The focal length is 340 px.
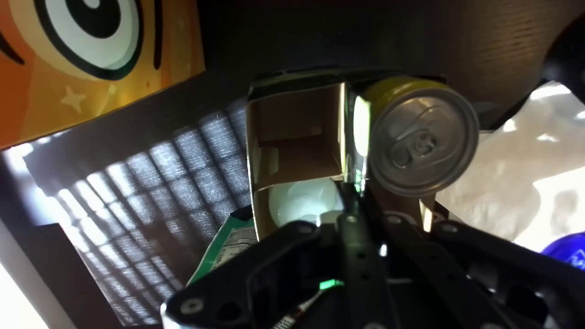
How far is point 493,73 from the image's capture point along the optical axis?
0.331 meters

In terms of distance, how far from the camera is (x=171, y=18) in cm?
27.7

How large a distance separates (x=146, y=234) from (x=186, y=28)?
304 mm

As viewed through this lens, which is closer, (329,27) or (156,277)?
(329,27)

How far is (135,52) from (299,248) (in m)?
0.194

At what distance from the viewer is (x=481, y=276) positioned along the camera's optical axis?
4.30 inches

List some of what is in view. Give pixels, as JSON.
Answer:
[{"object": "yellow can", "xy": [422, 141]}, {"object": "pale bottle", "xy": [304, 201]}]

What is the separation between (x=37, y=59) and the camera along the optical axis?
157mm

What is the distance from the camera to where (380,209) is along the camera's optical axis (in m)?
0.140

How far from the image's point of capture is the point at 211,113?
0.389m

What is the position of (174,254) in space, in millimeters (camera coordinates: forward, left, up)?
(487, 173, -128)

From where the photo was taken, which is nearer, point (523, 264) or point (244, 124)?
point (523, 264)

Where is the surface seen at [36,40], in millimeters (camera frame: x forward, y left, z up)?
(155, 119, 58)

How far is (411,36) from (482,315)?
31.0cm

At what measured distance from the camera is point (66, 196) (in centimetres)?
46.8

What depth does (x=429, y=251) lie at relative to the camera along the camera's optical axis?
9.9cm

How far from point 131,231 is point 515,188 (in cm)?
49.5

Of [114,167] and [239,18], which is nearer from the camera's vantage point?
[239,18]
